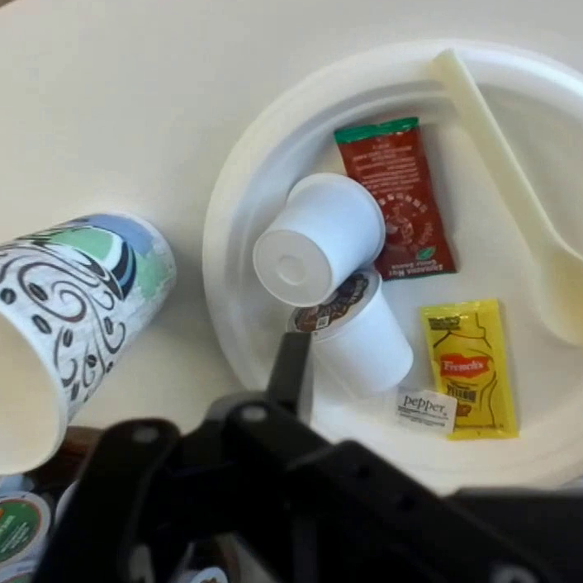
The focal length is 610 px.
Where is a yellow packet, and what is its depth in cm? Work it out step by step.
Position in the image: (471, 365)
Edges: (433, 377), (508, 367)
Span in the image = √((508 - 433)² + (377 - 367)²) = 76 px
Real span ≈ 3.8 cm
Distance = focal length · real span / span in the image = 610 · 3.8 / 76 = 30.5 cm
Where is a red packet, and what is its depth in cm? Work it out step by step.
Position in the image: (402, 202)
Edges: (375, 123), (415, 277)
Span in the image = √((415 - 375)² + (277 - 123)²) = 159 px
Real span ≈ 7.4 cm
Distance = focal length · real span / span in the image = 610 · 7.4 / 159 = 28.4 cm
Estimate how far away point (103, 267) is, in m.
0.265
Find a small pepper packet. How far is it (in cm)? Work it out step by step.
Position in the image: (425, 410)
Edges: (395, 401), (454, 418)
Span in the image = √((454 - 395)² + (418 - 401)²) = 61 px
Real span ≈ 3.2 cm
Distance = focal length · real span / span in the image = 610 · 3.2 / 61 = 32.0 cm
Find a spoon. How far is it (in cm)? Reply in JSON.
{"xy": [520, 195], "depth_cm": 25.7}
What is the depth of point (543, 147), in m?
0.254
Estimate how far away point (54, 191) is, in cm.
31.6
